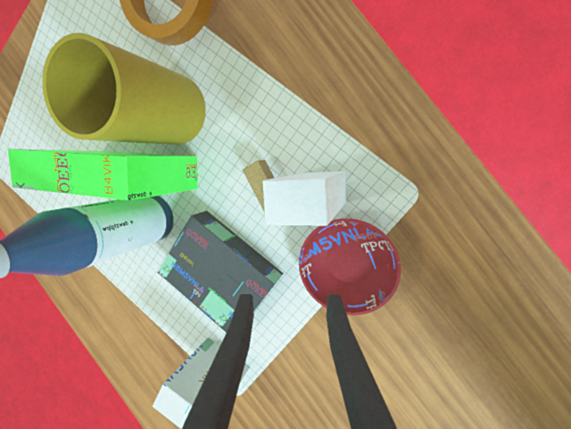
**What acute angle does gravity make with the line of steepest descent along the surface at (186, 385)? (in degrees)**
0 degrees

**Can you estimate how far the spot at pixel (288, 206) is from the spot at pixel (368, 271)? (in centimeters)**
15.4 cm

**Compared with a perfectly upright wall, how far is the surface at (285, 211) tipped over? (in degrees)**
90 degrees

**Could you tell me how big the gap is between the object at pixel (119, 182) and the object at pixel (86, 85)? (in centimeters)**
1.2 cm

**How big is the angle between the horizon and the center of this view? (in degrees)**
70 degrees

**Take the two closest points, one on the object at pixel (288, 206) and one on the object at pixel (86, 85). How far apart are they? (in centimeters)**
12.9 cm

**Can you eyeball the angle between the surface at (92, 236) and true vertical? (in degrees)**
0 degrees

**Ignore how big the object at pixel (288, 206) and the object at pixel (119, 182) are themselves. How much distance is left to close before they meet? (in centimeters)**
12.9 cm

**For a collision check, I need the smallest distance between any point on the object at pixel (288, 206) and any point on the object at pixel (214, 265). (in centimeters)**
8.2 cm

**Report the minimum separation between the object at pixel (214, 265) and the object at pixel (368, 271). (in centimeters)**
2.9 cm

